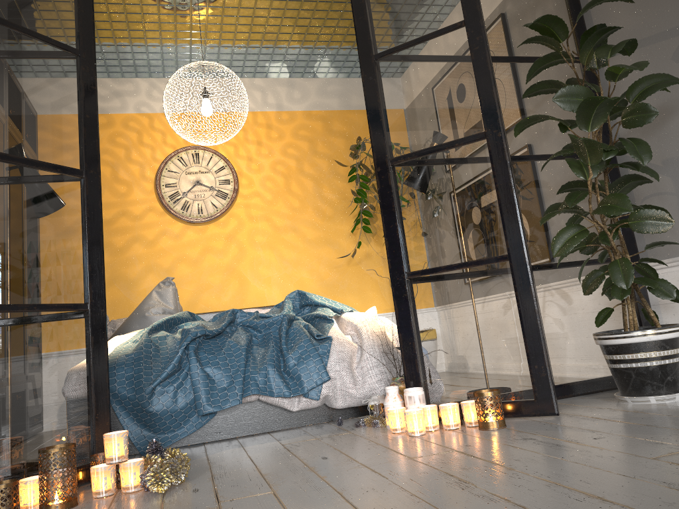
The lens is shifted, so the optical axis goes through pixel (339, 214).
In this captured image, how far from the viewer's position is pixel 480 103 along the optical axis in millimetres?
2630

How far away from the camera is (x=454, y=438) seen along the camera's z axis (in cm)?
218

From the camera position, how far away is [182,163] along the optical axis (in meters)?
5.27

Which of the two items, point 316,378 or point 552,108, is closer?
point 316,378

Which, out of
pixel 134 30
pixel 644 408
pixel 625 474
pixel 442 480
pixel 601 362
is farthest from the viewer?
pixel 134 30

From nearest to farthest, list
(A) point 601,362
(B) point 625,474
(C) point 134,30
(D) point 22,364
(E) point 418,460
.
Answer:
1. (B) point 625,474
2. (E) point 418,460
3. (D) point 22,364
4. (A) point 601,362
5. (C) point 134,30

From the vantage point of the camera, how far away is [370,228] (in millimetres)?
5632

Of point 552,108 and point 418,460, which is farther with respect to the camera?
point 552,108

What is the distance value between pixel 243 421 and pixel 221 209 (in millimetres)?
2661

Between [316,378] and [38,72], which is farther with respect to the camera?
[316,378]

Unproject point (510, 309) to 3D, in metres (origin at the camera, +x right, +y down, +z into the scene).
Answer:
(0.72, 0.40, 2.47)

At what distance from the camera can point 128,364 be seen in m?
2.79

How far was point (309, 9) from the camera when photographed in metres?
4.65

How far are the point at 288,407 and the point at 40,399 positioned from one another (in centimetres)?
117

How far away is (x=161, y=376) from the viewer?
2.72 metres

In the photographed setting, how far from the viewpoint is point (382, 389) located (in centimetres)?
293

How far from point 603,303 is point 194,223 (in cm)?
344

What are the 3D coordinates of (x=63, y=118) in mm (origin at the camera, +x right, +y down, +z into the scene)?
(-1140, -394, 2421)

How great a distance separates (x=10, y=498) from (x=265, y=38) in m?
3.94

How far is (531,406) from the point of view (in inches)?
93.3

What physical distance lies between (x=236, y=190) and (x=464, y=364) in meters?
3.28

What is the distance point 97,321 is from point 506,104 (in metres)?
2.26

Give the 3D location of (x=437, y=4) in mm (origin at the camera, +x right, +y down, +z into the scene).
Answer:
(469, -1004, 2811)
